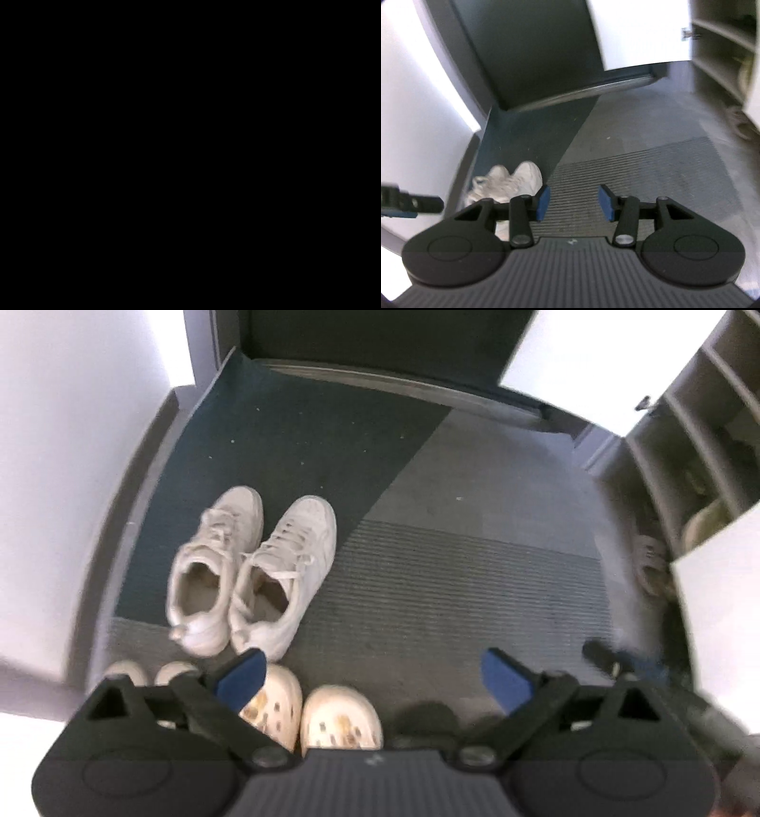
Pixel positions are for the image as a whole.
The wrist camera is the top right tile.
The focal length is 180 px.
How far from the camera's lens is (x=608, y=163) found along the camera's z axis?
60.2 cm

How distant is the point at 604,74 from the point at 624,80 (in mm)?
121

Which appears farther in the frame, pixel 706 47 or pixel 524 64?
pixel 524 64

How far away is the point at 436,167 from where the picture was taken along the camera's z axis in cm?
55.1

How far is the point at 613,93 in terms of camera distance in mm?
862

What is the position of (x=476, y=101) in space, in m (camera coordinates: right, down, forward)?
(-0.472, -0.266, 0.733)

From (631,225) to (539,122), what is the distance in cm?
85.7

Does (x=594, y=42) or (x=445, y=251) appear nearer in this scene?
(x=445, y=251)

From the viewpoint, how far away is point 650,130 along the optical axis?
63.4 cm

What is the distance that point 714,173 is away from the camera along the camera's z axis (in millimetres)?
448

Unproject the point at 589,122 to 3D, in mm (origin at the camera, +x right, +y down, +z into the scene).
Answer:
(66, -150, 766)

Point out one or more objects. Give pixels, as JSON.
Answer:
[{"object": "sneakers", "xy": [509, 183]}]

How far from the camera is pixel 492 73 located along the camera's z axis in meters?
0.761

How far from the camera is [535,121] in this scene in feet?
2.919

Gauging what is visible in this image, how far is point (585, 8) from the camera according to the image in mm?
569

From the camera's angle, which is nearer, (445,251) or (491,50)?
(445,251)

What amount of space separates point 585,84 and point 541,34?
0.347 metres

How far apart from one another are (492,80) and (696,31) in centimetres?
100.4
